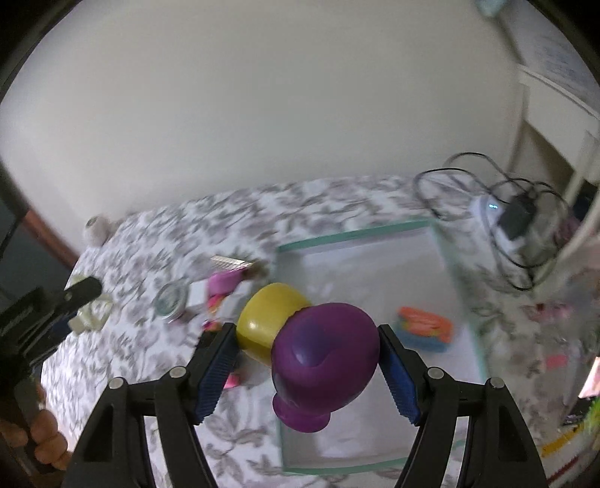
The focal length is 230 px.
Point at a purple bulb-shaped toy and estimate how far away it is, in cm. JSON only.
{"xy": [326, 350], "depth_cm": 8.1}
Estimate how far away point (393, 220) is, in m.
0.34
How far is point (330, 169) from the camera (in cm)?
46.1
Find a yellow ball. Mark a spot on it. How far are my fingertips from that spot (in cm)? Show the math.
Where the fingertips would meet: pixel (305, 328), depth ~ 12.9 cm
Yellow ball: pixel (276, 302), depth ~ 10.4 cm
Forward = object depth - fingertip depth = 10.4 - 12.9 = -2.5 cm
Right of the fingertips ~ -1.4 cm
Down from the fingertips ~ -1.9 cm
Total distance = sqrt(forward**2 + right**2 + down**2) = sqrt((-2.5)**2 + (-1.4)**2 + (-1.9)**2) = 3.4 cm
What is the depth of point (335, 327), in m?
0.09
